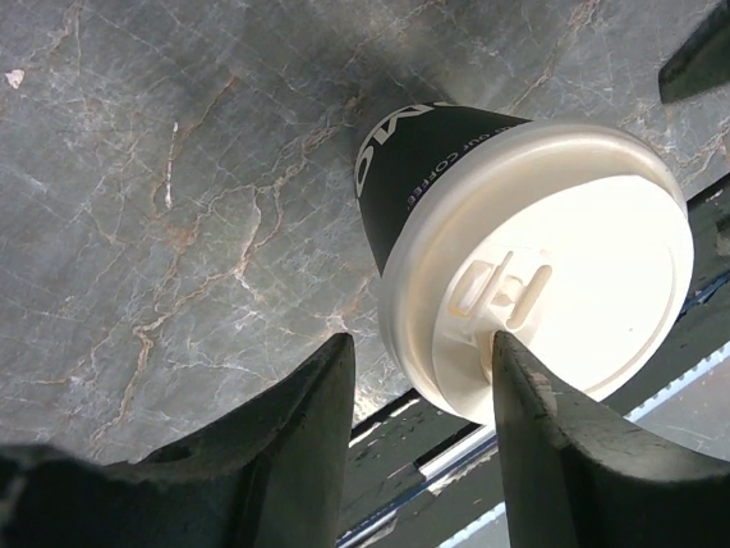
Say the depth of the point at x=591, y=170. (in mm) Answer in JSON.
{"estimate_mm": 118}
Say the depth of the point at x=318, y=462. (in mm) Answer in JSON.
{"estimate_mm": 99}
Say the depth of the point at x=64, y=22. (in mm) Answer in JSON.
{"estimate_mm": 190}
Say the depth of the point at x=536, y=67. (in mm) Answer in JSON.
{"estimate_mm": 231}
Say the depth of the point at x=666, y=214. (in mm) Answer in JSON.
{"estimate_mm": 127}
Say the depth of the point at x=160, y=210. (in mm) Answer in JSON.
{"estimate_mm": 224}
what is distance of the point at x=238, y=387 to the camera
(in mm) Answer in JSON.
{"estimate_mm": 268}
